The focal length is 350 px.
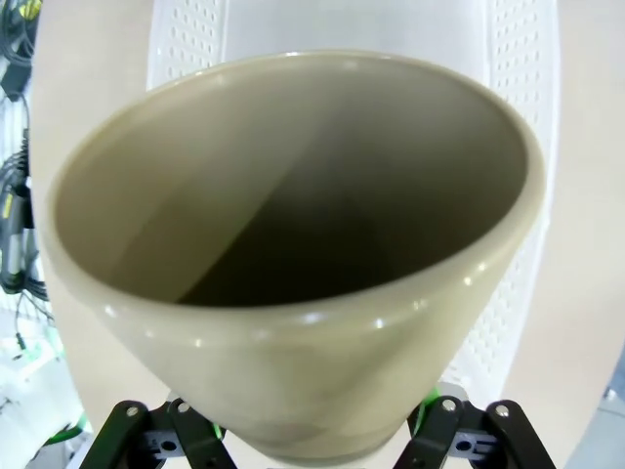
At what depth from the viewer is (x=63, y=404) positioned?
451 mm

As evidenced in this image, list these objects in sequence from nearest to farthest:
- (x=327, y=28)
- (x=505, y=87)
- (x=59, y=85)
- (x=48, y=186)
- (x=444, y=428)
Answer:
1. (x=444, y=428)
2. (x=505, y=87)
3. (x=327, y=28)
4. (x=59, y=85)
5. (x=48, y=186)

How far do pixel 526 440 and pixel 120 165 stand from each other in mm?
139

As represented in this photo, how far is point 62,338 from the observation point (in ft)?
0.994

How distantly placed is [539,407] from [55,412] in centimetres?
67.6

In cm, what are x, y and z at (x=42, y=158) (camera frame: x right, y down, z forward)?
(-24.7, -8.2, 24.9)

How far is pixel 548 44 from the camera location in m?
0.132

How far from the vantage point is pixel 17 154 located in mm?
378

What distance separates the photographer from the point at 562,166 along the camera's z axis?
0.217 metres

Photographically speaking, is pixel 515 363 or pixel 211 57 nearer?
pixel 211 57

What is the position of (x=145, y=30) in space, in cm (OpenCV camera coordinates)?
(-12.9, -16.6, 21.5)

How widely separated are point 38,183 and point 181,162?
0.262 metres

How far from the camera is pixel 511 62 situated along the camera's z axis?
174 mm

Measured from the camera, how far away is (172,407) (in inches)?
3.85

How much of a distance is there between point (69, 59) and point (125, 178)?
247 millimetres

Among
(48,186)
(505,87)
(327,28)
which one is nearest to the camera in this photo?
(505,87)

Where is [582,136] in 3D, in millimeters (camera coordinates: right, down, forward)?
(207, -86, 208)

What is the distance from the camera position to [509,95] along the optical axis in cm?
18.3

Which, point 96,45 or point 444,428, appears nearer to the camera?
point 444,428

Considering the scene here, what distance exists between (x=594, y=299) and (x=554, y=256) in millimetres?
70

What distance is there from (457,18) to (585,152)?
0.464ft

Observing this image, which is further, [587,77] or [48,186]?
[48,186]

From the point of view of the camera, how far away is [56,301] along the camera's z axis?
0.290 metres
